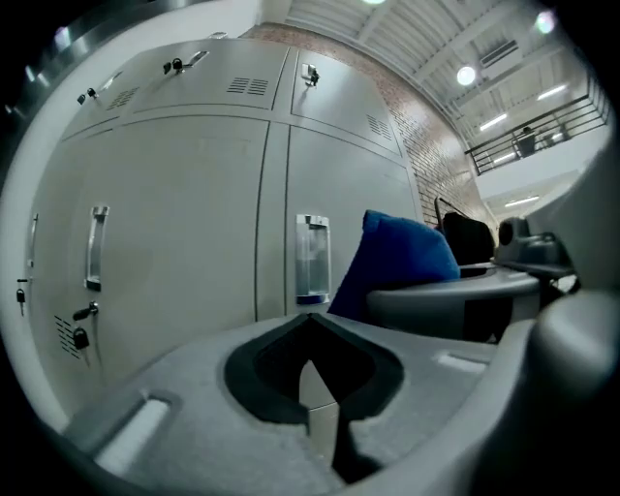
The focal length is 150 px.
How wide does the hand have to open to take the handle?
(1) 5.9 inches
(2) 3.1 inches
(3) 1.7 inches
3
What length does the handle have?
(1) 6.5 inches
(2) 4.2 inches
2
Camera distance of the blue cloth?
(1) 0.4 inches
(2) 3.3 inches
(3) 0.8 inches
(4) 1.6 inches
2
